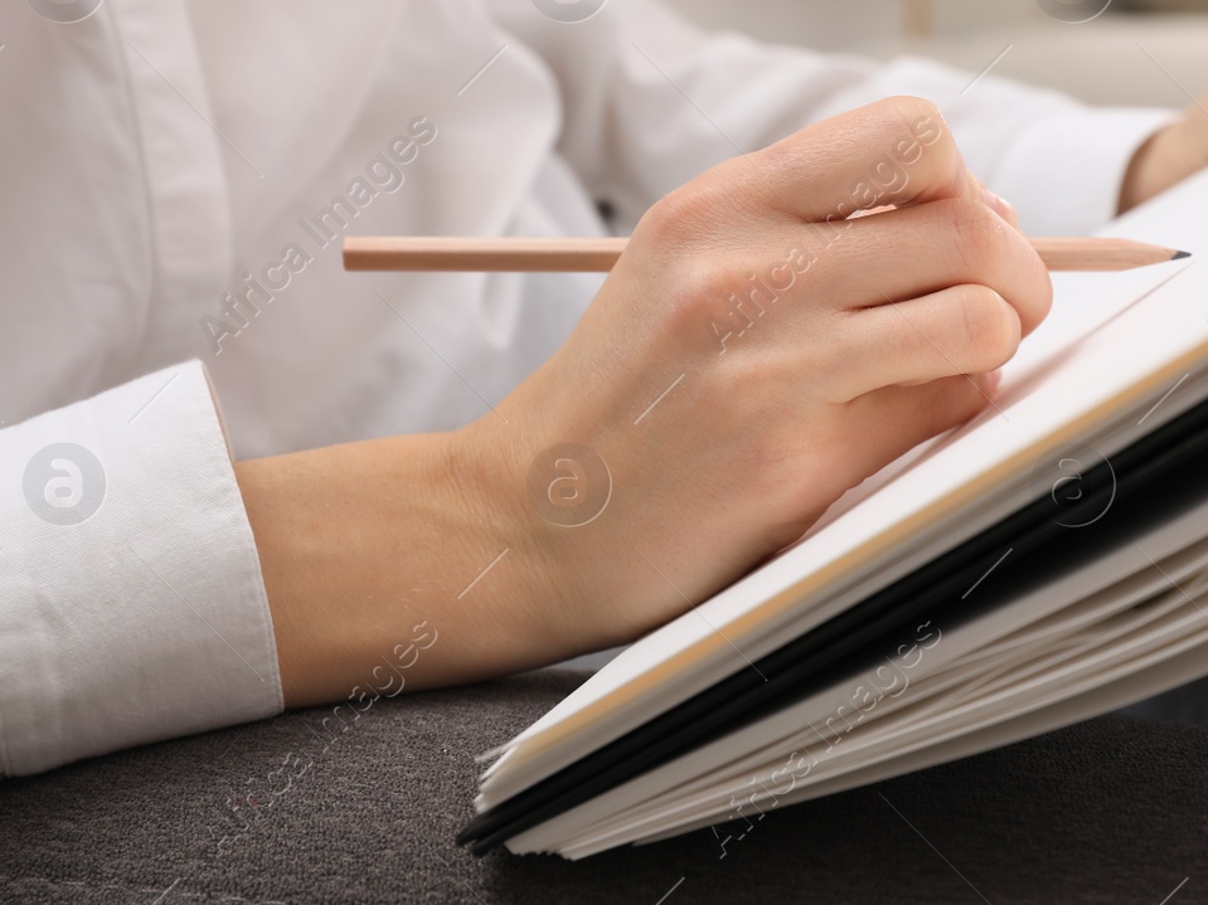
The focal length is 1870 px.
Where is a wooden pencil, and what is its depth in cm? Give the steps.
Position in the image: (619, 246)
Edge pixels: (347, 251), (1174, 251)
Apparent span = 1174 - 347 = 827 px
True span: about 19.3 cm
Depth = focal length * true span / apparent span = 1870 * 19.3 / 827 = 43.6 cm
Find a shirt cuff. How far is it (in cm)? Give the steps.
Position in the image: (111, 573)
Edge pixels: (102, 397), (122, 747)
Apparent span = sqrt((122 - 102)^2 + (747 - 397)^2) = 351 px
True span: about 7.3 cm
Depth = focal length * true span / apparent span = 1870 * 7.3 / 351 = 38.9 cm
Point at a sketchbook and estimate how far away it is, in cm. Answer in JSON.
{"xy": [1194, 432], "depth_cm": 32.0}
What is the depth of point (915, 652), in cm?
33.1
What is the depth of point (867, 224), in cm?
39.4
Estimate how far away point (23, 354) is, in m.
0.519
